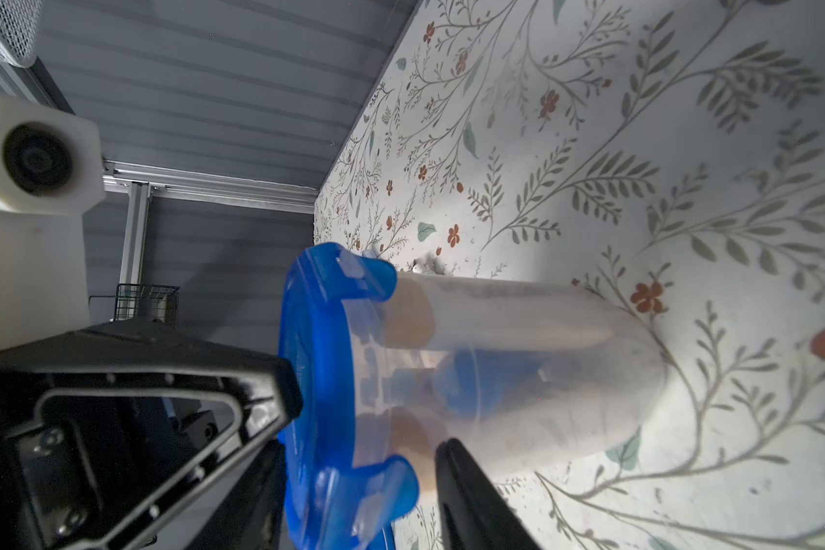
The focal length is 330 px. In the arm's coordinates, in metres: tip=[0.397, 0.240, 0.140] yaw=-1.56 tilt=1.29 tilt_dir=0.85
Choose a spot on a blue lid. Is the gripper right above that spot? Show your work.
Blue lid: pixel (342, 501)
Where the gripper would land: (507, 442)
Gap right in the picture ~ 0.011 m, after correcting for the viewing angle (in raw pixels, the point is left of the landing spot)
Gap up in the picture ~ -0.005 m
Picture right, in the arm's axes = (cos(yaw), sin(yaw)) = (cos(-1.56), sin(-1.56)) = (0.011, -1.000)
Picture up, in the arm's axes = (-sin(yaw), cos(yaw)) = (1.000, 0.011)
Move = gap right * picture right + gap up * picture up = 0.011 * (0.011, -1.000) + (-0.005) * (1.000, 0.011) = (-0.005, -0.011) m
New position = tip + move = (0.397, 0.240) + (-0.005, -0.011) = (0.392, 0.229) m
Distance to move = sqrt((-0.005)**2 + (-0.011)**2) = 0.012 m
Lined up (within 0.02 m)? 0.012 < 0.02, so yes
